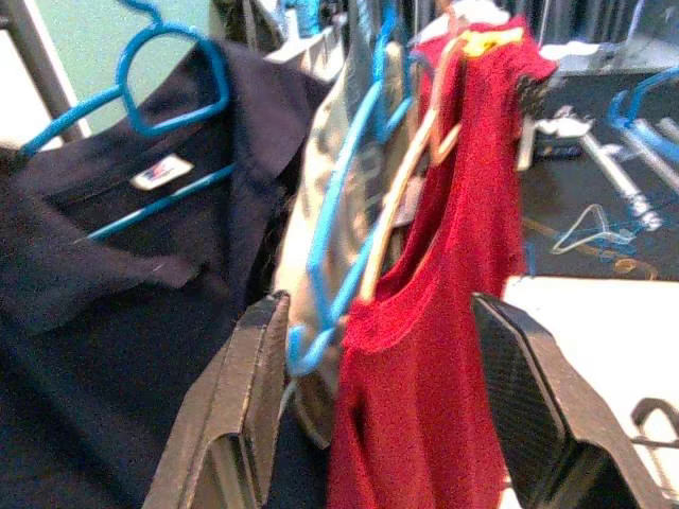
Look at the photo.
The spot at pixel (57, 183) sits 230 millimeters from the camera.
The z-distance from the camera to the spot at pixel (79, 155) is 245 millimeters.
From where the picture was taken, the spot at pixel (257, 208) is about 254 millimeters away.
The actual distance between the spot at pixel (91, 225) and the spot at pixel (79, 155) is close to 43 millimeters.
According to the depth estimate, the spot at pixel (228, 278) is 267 millimeters from the camera.
